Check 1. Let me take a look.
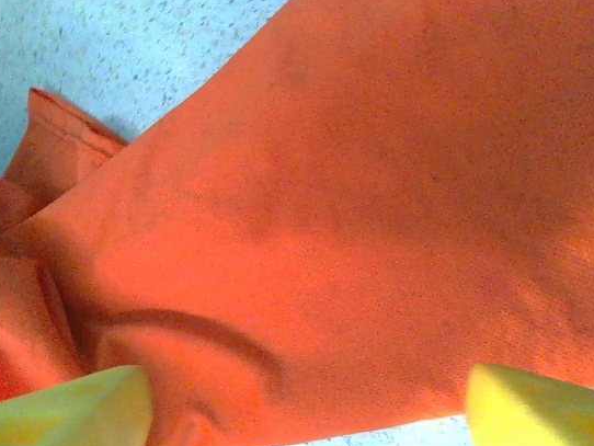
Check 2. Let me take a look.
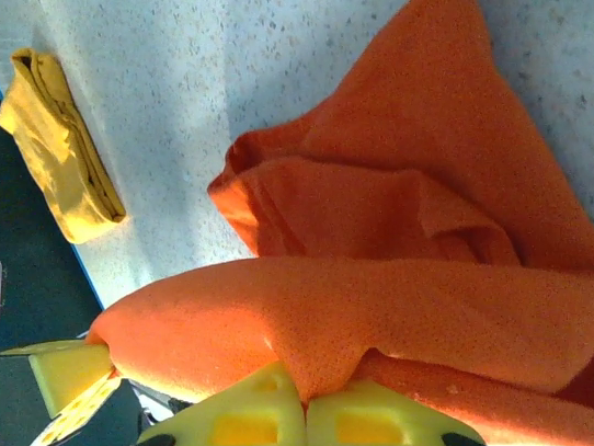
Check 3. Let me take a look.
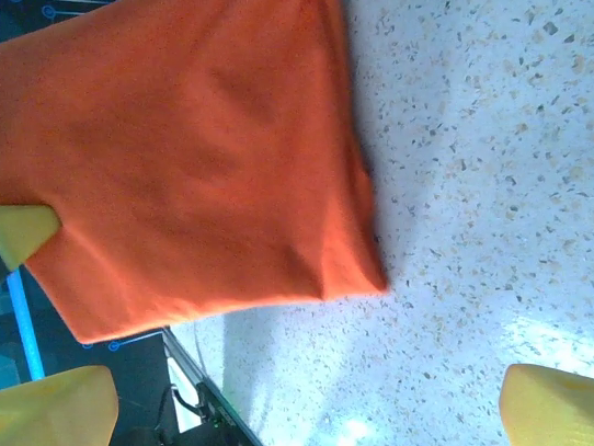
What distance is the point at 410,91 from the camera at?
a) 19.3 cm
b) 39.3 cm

a

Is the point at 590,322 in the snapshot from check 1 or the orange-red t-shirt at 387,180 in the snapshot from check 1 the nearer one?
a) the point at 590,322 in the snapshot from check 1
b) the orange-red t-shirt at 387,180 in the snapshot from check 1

a

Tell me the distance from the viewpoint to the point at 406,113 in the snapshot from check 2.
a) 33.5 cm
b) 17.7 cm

b

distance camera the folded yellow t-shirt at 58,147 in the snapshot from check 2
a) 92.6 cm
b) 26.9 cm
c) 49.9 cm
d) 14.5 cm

c

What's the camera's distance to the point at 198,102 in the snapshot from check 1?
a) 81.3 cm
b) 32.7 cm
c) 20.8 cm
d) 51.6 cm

c

